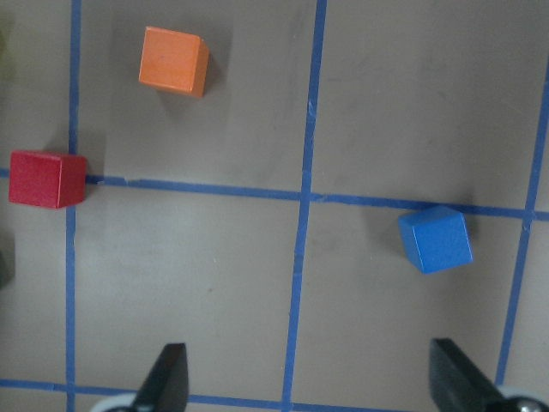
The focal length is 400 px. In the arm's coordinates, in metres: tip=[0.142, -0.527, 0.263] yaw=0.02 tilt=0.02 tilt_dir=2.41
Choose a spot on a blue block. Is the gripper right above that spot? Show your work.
Blue block: at (435, 239)
Where the gripper would land: (292, 241)
Gap right in the picture ~ 0.132 m
Gap up in the picture ~ 0.009 m
Picture right, in the arm's axes = (cos(yaw), sin(yaw)) = (cos(0.02), sin(0.02)) = (1.000, 0.020)
Picture up, in the arm's axes = (-sin(yaw), cos(yaw)) = (-0.020, 1.000)
Move = gap right * picture right + gap up * picture up = 0.132 * (1.000, 0.020) + 0.009 * (-0.020, 1.000) = (0.132, 0.012) m
Goal = tip + move = (0.142, -0.527) + (0.132, 0.012) = (0.274, -0.515) m
Length of the move = sqrt(0.132**2 + 0.012**2) = 0.133 m
Lined up (within 0.02 m)? 0.133 >= 0.02, so no
